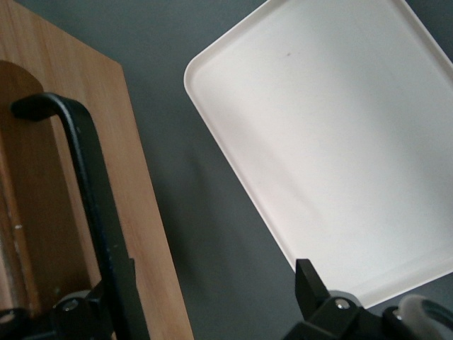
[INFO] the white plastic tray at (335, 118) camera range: 33 cm.
